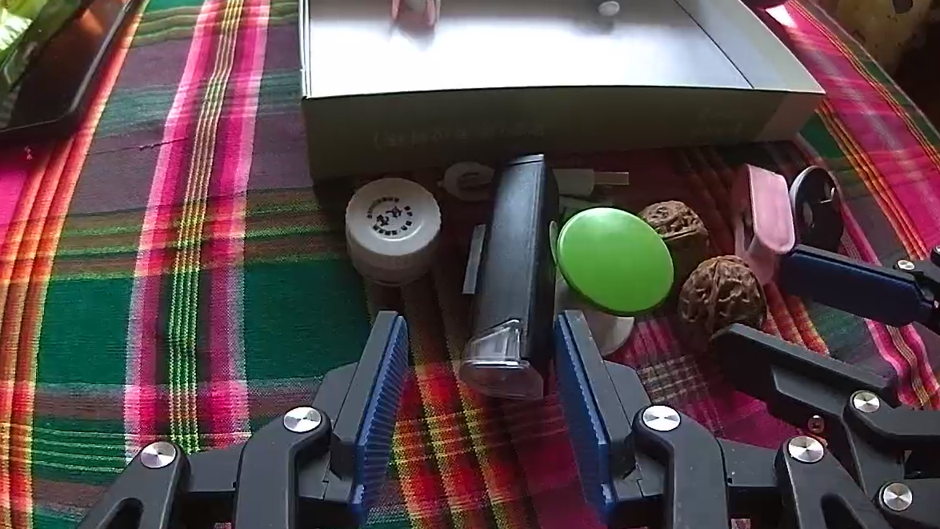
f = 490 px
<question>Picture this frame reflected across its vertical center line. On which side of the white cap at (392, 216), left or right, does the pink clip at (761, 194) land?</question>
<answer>Left.</answer>
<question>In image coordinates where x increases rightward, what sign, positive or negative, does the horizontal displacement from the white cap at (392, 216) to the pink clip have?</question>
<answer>Positive.</answer>
